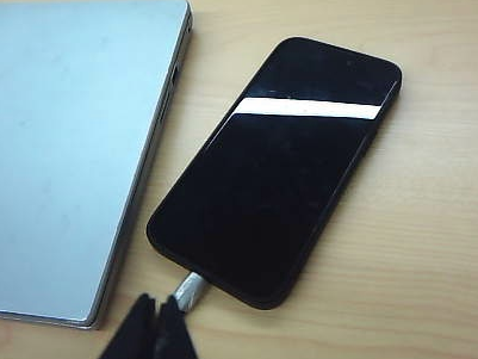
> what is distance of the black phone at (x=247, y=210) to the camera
27.5 centimetres
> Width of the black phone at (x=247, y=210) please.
8.0 centimetres
